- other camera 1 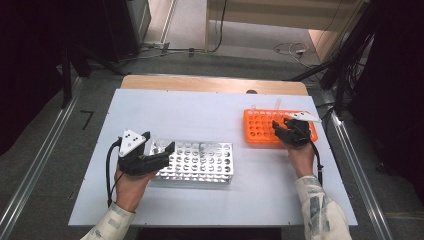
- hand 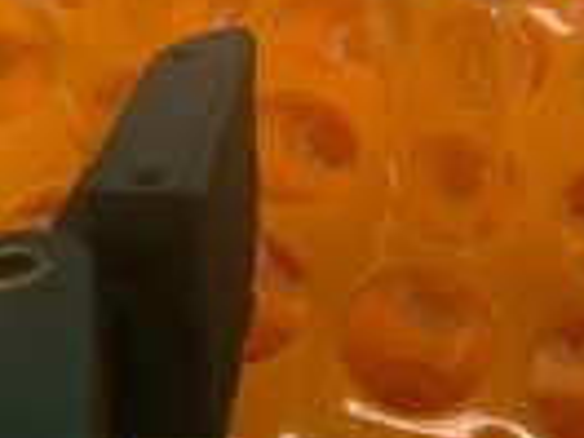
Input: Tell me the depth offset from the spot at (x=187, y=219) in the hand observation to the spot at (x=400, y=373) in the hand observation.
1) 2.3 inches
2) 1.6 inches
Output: 2
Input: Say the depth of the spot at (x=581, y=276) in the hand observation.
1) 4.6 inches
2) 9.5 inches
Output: 1
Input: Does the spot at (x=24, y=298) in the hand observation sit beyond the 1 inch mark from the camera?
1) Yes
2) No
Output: 1
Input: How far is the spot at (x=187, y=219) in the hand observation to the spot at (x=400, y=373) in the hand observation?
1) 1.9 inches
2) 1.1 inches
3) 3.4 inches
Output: 1
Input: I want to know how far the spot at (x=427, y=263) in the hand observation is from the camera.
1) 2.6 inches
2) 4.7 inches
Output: 2
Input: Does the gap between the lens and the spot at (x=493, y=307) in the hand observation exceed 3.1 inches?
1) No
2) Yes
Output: 2
